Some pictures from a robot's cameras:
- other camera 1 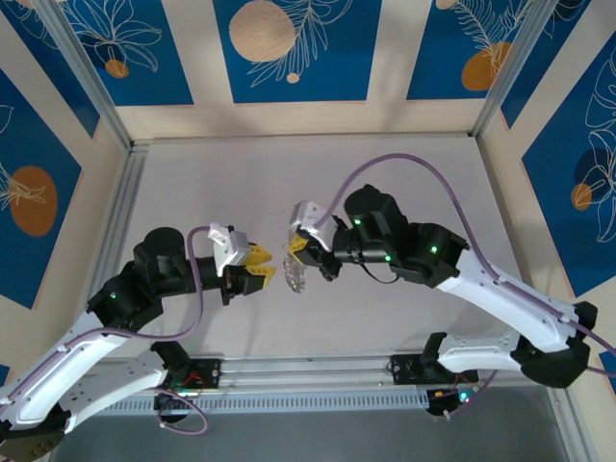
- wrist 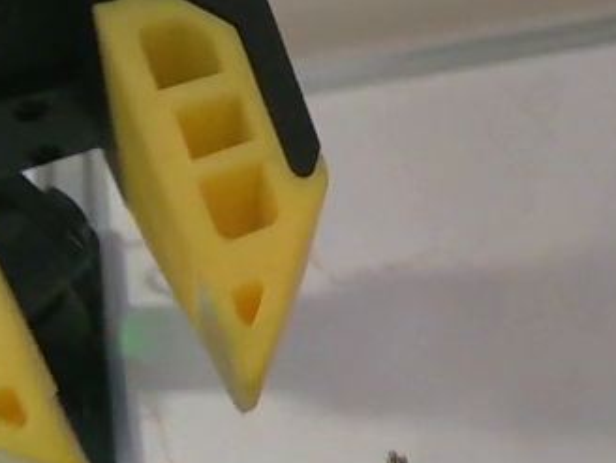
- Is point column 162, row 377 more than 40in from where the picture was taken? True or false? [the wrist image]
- False.
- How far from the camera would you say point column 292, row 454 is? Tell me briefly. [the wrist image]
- Maybe 18in.
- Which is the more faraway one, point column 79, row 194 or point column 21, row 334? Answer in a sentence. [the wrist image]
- It would be point column 79, row 194.
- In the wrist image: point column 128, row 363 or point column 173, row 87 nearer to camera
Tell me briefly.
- Going with point column 173, row 87.
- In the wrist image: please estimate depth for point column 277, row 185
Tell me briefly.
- About 5in from the camera.
